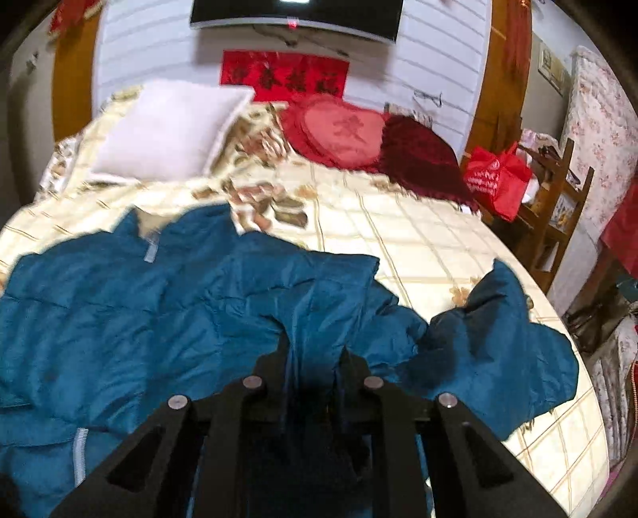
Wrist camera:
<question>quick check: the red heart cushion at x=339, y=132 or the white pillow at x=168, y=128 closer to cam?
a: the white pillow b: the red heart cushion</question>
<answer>a: the white pillow</answer>
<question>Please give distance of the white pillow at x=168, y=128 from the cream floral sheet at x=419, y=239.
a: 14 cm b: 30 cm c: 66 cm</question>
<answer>c: 66 cm</answer>
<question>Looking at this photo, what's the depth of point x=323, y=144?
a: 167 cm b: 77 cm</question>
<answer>b: 77 cm</answer>
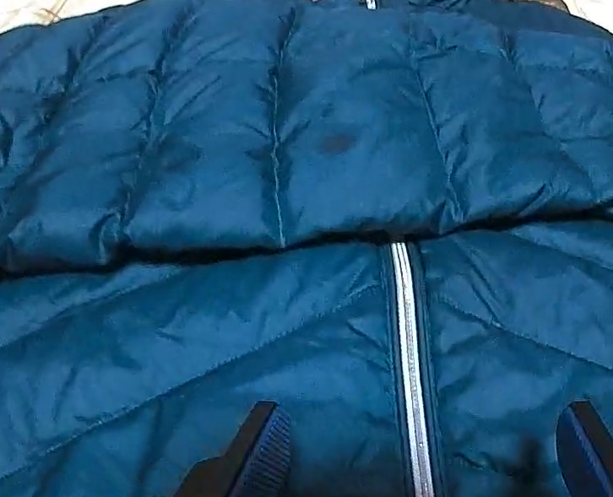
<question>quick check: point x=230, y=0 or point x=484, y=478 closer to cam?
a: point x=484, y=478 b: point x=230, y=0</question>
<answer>a: point x=484, y=478</answer>
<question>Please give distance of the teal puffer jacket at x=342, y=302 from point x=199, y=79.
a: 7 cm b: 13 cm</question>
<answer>b: 13 cm</answer>
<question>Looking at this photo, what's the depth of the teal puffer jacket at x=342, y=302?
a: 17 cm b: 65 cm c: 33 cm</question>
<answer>a: 17 cm</answer>
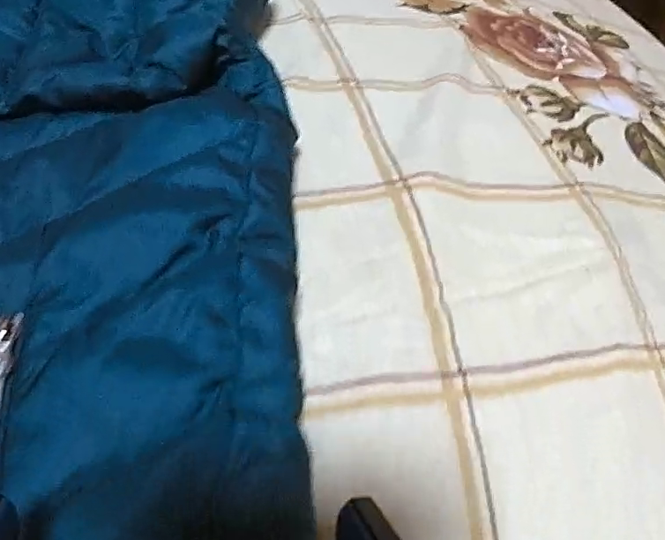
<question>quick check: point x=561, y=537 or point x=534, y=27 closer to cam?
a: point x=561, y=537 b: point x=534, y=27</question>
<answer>a: point x=561, y=537</answer>
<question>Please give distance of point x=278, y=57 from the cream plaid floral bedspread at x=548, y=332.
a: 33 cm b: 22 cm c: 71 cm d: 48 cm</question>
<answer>b: 22 cm</answer>
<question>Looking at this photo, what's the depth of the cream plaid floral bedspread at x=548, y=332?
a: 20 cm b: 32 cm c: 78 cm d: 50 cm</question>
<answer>a: 20 cm</answer>
